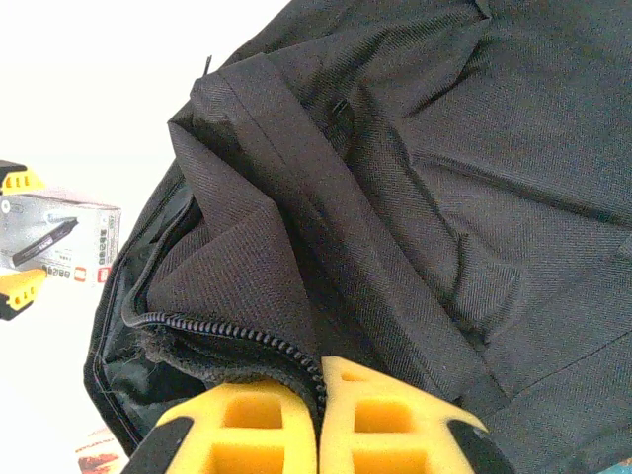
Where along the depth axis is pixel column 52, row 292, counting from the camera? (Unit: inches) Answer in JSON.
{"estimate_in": 18.1}
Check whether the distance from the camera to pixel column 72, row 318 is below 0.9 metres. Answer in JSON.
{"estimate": true}
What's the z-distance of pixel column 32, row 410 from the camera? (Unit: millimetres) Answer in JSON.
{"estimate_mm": 479}
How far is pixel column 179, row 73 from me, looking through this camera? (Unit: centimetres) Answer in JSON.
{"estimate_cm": 39.7}
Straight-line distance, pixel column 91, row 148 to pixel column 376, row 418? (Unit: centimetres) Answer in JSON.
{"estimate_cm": 47.0}
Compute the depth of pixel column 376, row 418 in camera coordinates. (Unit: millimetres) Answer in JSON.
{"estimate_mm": 73}
